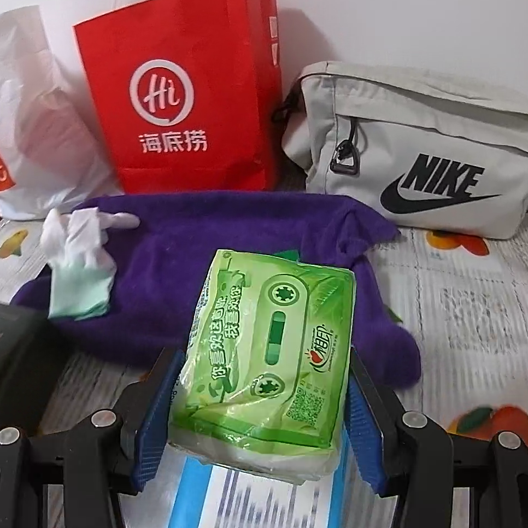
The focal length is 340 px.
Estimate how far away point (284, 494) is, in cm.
14.3
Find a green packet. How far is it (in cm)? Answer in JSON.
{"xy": [259, 391], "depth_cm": 9.0}
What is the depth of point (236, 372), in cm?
9.4
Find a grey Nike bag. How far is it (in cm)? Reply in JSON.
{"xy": [436, 151], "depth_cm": 30.5}
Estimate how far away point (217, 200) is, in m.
0.391
